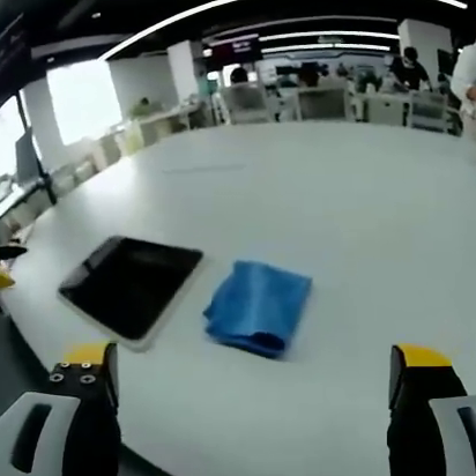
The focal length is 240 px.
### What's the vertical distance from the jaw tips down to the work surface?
8.9 centimetres

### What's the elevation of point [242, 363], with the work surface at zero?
0.0 centimetres

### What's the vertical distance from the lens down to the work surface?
21.0 centimetres

